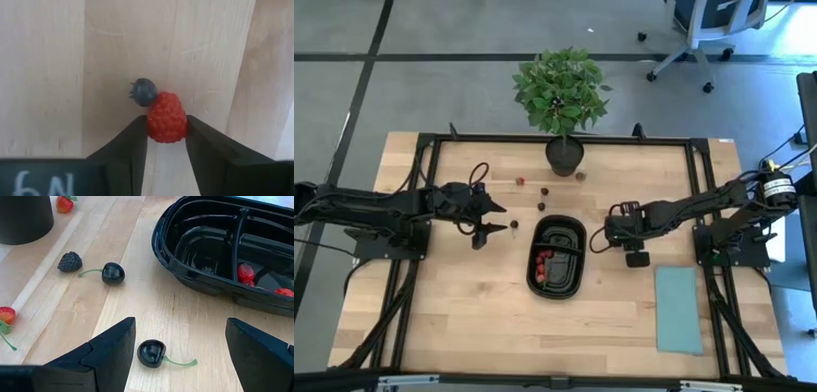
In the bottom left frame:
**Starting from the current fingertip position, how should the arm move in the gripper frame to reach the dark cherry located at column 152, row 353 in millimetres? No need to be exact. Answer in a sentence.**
Move 20 millimetres to the left, 57 millimetres down and 54 millimetres forward.

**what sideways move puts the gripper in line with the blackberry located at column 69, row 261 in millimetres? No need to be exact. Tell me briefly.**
From here, 118 millimetres to the left.

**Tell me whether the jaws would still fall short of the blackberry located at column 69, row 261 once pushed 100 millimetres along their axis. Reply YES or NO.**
YES

